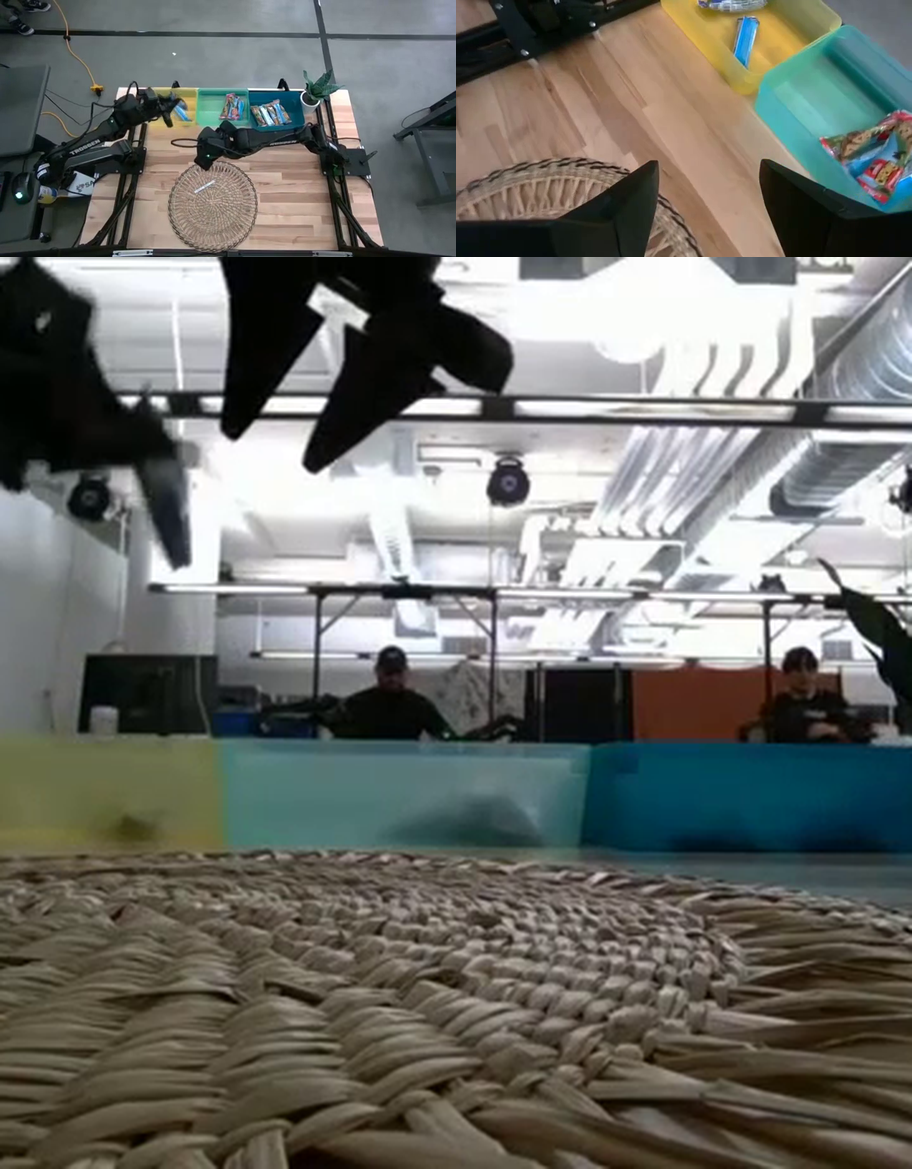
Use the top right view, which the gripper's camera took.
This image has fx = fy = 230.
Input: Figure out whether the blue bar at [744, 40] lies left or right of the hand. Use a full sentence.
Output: Measured against the claw, the blue bar at [744, 40] lies right.
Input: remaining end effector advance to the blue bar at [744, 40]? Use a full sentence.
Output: Depth-wise, along the approach, the blue bar at [744, 40] lies in front of the fingers by 12.1 inches.
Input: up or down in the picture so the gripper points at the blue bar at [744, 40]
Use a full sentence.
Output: In the gripper's camera frame, the direction toward the blue bar at [744, 40] is up.
